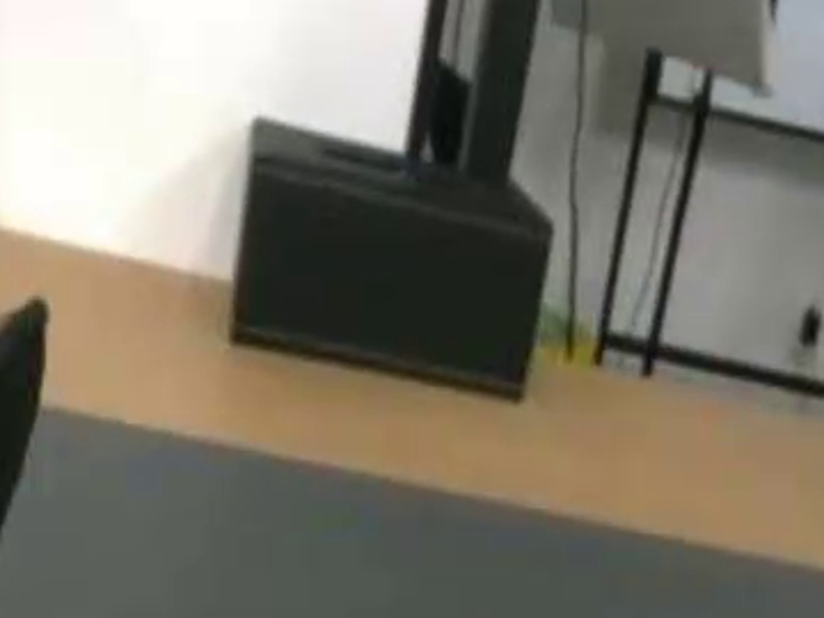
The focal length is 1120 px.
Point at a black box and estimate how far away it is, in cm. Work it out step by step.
Position in the image: (394, 262)
Opposite edges: (241, 229), (540, 288)
Size in the image = √((540 - 241)² + (288 - 229)²) = 305 px
Real size ≈ 19.7 cm
Distance from the camera = focal length × real size / size in the image = 1120 × 19.7 / 305 = 72.3 cm
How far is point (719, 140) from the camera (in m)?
3.076
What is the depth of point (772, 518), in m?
0.683
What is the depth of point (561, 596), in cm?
53.0
